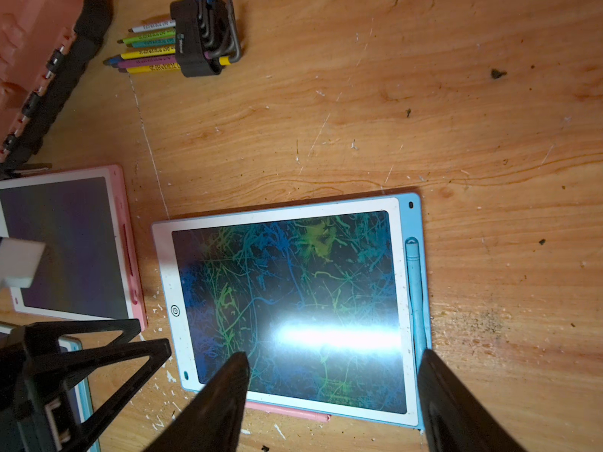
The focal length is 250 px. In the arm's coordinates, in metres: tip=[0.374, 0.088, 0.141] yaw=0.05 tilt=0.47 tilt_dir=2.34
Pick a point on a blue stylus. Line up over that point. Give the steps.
Blue stylus: at (416, 289)
Going straight down, the gripper lands at: (382, 271)
Error right in the image ≈ 0.027 m
Error up in the image ≈ -0.010 m
Image right, in the arm's axes = (cos(yaw), sin(yaw)) = (cos(0.05), sin(0.05)) = (0.999, 0.050)
Image up, in the arm's axes = (-sin(yaw), cos(yaw)) = (-0.050, 0.999)
Move = error right × image right + error up × image up = 0.027 × (0.999, 0.050) + (-0.010) × (-0.050, 0.999) = (0.027, -0.009) m
New position = tip + move = (0.374, 0.088) + (0.027, -0.009) = (0.401, 0.079) m
Distance to move = √(0.027² + (-0.009)²) = 0.028 m
Lined up before the move (within 0.02 m)? 0.028 ≥ 0.02, so no
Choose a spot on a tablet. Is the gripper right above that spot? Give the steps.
Tablet: at (293, 293)
Going straight down, the gripper lands at: (382, 271)
Error right in the image ≈ -0.084 m
Error up in the image ≈ -0.029 m
Image right, in the arm's axes = (cos(yaw), sin(yaw)) = (cos(0.05), sin(0.05)) = (0.999, 0.050)
Image up, in the arm's axes = (-sin(yaw), cos(yaw)) = (-0.050, 0.999)
Move = error right × image right + error up × image up = -0.084 × (0.999, 0.050) + (-0.029) × (-0.050, 0.999) = (-0.082, -0.033) m
New position = tip + move = (0.374, 0.088) + (-0.082, -0.033) = (0.292, 0.055) m
Distance to move = √((-0.082)² + (-0.033)²) = 0.088 m
Lined up (within 0.02 m)? 0.088 ≥ 0.02, so no
